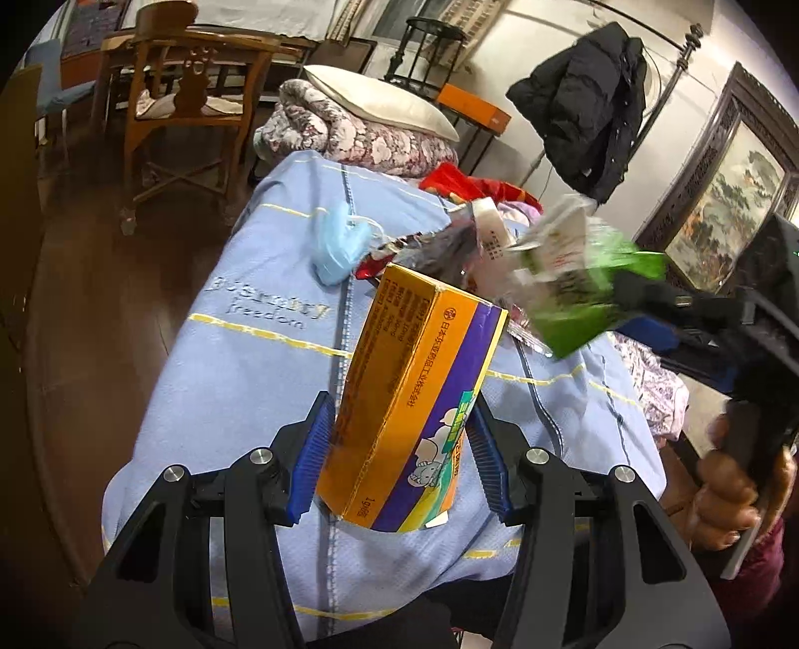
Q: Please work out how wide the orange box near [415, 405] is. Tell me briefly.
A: Best guess: 4.5 centimeters.
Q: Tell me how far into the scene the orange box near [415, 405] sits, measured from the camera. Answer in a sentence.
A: The depth is 9.3 centimeters.
